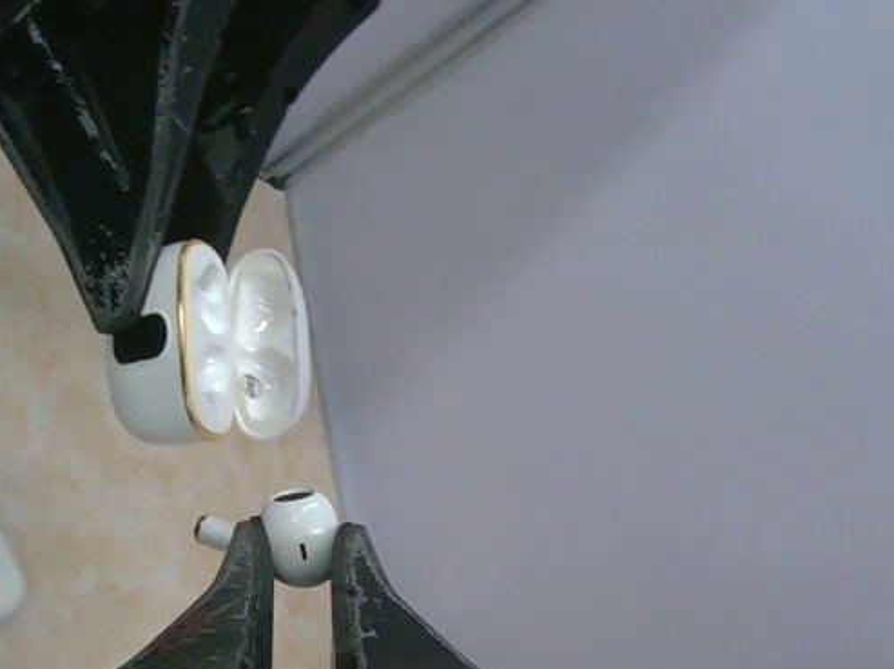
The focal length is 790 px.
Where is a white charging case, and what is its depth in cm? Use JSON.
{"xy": [211, 358], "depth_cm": 20.1}
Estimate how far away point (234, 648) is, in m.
0.089
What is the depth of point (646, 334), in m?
0.633
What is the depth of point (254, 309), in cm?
21.2
